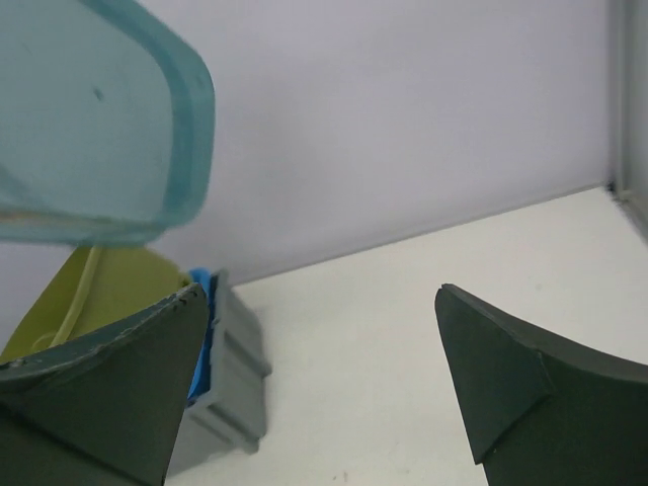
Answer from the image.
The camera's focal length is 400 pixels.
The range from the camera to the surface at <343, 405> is 62.8 centimetres.
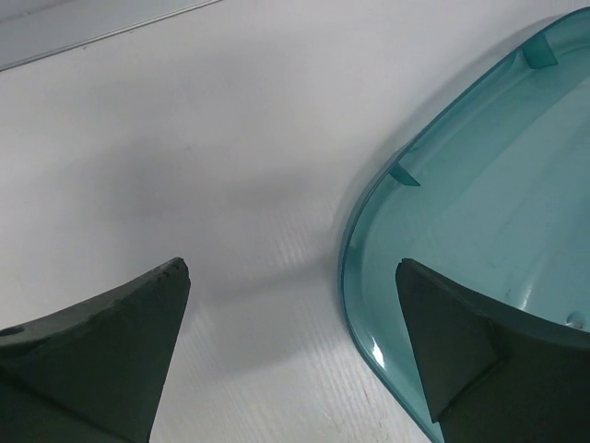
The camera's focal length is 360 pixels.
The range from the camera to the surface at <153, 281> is 11.3 centimetres.
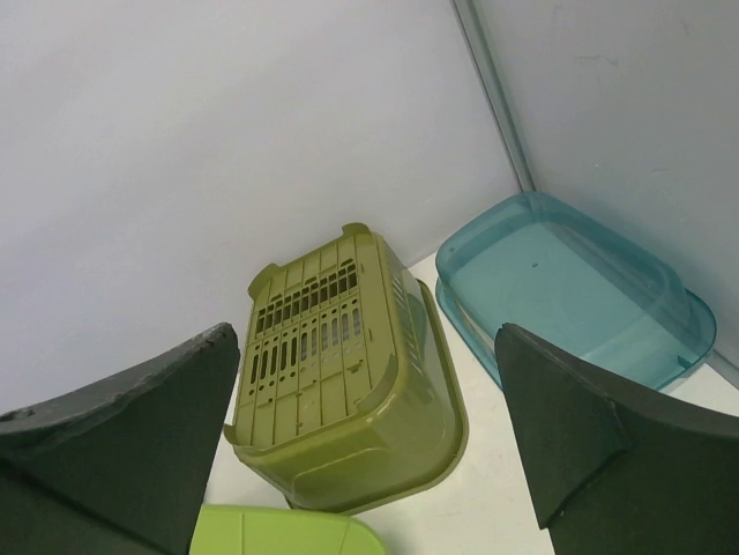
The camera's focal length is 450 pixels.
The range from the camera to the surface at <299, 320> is 62.5 centimetres.
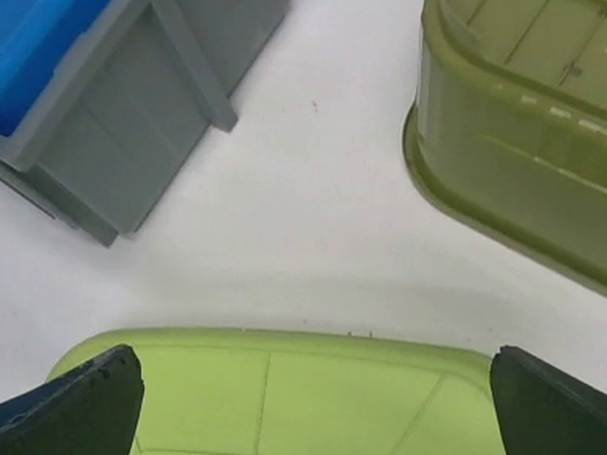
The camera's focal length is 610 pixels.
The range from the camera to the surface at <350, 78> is 53.8 centimetres.
